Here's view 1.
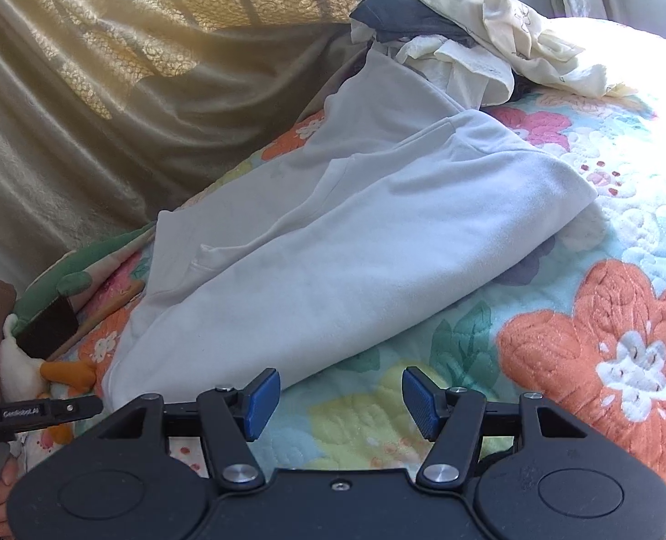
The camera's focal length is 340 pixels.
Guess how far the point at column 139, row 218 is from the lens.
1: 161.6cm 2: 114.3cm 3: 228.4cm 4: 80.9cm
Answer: 4: 80.9cm
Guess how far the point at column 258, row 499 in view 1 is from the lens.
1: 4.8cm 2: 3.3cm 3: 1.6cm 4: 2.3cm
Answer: 1: 4.8cm
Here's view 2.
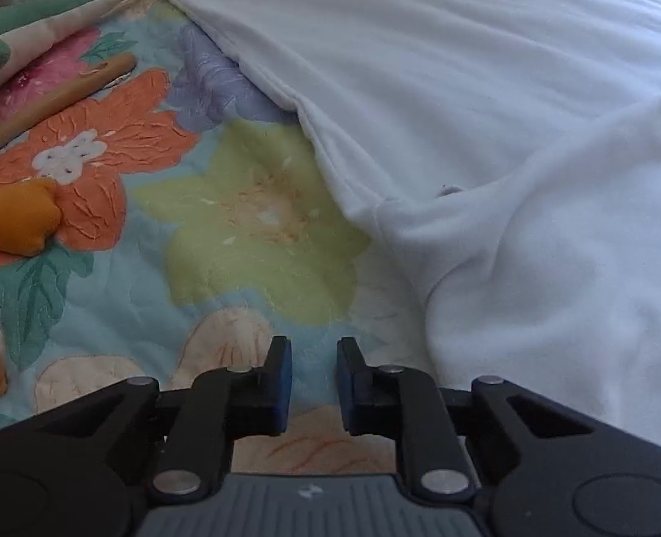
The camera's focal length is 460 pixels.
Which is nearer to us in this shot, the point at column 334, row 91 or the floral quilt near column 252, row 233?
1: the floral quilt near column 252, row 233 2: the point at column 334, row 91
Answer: 1: the floral quilt near column 252, row 233
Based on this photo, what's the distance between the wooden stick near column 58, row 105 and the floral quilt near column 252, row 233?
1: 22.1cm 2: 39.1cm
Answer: 1: 22.1cm
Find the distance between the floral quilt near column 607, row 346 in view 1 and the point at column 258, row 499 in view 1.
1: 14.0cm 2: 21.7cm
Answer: 2: 21.7cm
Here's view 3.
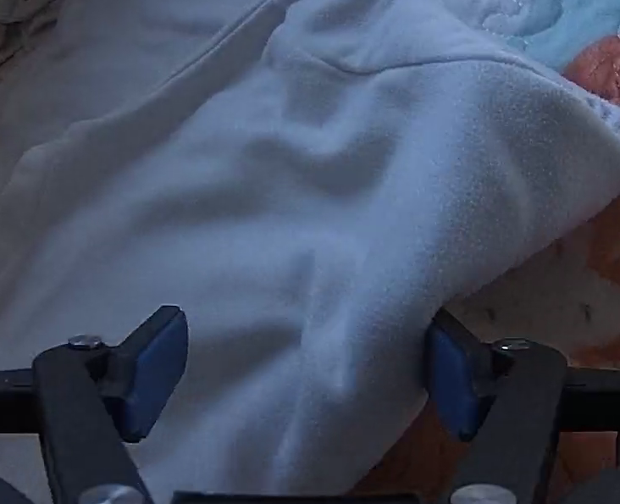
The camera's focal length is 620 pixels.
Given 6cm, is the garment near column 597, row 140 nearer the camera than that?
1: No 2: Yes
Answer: 1: No
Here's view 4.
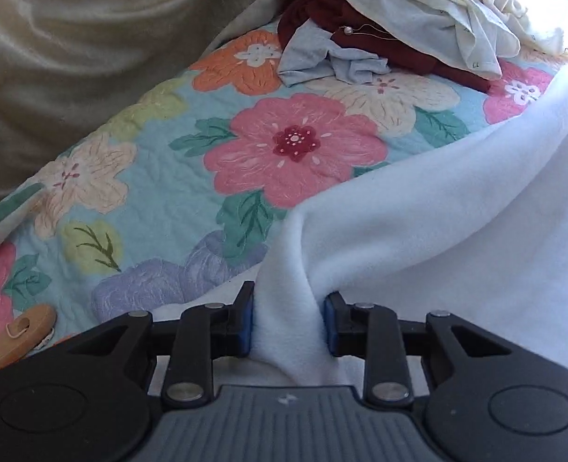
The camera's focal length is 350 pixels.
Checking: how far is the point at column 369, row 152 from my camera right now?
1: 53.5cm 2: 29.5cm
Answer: 2: 29.5cm
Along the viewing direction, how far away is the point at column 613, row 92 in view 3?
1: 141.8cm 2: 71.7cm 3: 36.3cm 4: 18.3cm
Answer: 4: 18.3cm
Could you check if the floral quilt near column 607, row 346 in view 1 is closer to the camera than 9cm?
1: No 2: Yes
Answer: 1: No
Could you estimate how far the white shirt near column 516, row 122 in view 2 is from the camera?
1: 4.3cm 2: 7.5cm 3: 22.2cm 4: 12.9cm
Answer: 3: 22.2cm
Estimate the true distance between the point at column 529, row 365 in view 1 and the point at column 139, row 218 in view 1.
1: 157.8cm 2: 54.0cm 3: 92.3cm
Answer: 3: 92.3cm
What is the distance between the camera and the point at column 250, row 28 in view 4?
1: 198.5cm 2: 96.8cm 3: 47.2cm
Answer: 3: 47.2cm
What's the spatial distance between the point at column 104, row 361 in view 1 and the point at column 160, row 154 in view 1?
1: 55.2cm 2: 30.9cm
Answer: 1: 55.2cm
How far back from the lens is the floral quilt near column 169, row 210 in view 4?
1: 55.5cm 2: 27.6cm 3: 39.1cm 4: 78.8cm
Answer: 2: 27.6cm
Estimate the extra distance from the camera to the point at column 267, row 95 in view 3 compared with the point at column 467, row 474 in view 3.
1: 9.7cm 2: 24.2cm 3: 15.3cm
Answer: 3: 15.3cm
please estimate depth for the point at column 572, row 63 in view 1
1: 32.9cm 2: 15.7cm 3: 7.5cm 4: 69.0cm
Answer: 1: 32.9cm
